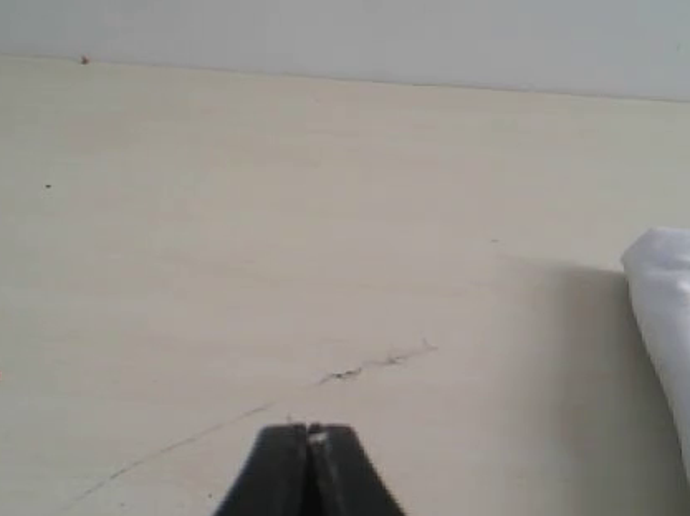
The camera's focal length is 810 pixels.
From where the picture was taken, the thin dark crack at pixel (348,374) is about 39 cm away.
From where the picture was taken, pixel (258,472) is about 10 cm away.
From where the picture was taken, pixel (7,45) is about 68 cm away.
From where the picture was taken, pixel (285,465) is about 10 cm away.
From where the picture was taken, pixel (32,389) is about 36 cm away.
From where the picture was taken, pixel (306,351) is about 40 cm away.
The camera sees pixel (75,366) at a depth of 38 cm.
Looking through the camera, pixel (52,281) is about 43 cm away.
